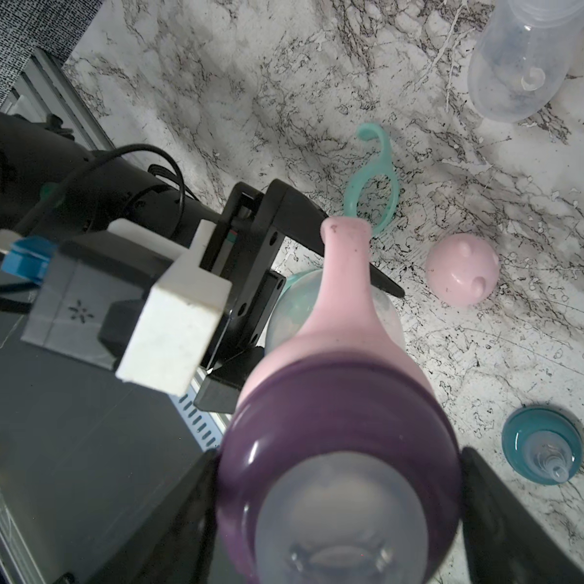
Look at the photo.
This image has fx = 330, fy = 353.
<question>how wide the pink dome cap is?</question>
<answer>2.5in</answer>
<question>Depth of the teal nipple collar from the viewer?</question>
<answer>That's 11.6in.</answer>
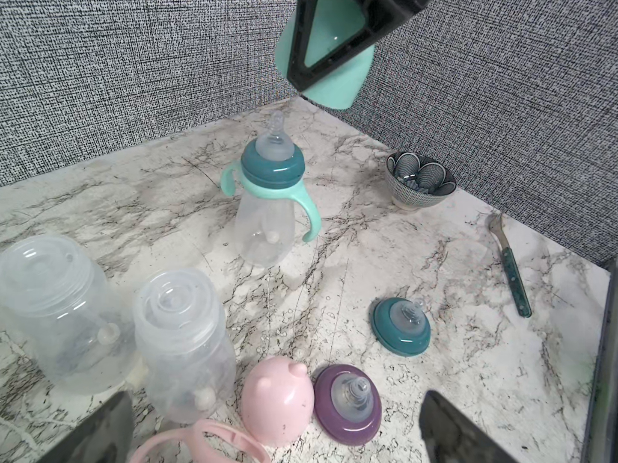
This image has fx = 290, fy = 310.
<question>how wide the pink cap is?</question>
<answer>2.4in</answer>
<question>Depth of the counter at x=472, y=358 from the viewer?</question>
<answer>That's 12.9in.</answer>
